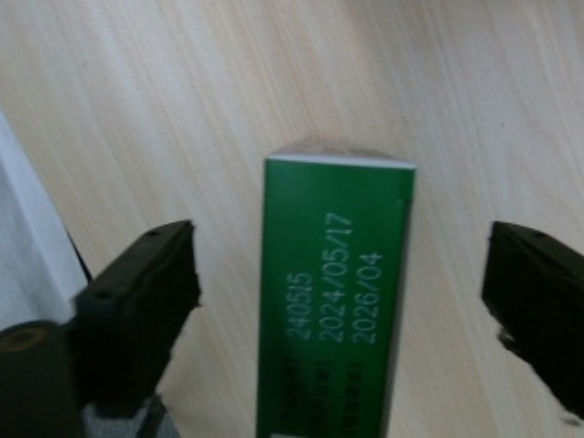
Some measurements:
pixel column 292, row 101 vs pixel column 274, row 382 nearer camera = pixel column 274, row 382
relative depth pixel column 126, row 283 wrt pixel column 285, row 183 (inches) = -0.8
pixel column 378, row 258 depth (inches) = 3.6
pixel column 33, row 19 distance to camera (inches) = 7.8
